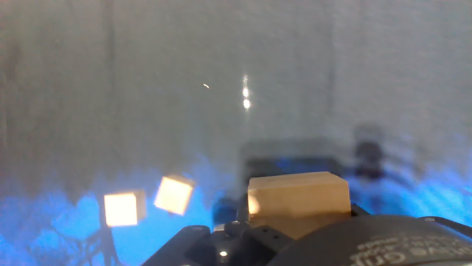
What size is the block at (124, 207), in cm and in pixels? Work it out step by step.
Physical span ~ 3.3 cm
Edges: (123, 192), (127, 225)
Apparent span = sqrt((127 - 123)**2 + (225 - 192)**2) = 33 px
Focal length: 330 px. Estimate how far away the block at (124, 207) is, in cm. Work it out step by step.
Depth = focal length * physical span / apparent span = 330 * 3.3 / 33 = 33.0 cm
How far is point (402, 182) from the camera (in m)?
0.35
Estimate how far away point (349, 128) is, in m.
0.35
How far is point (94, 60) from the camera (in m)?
0.35
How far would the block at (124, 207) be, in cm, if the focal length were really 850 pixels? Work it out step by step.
Depth = focal length * physical span / apparent span = 850 * 3.3 / 33 = 85.0 cm
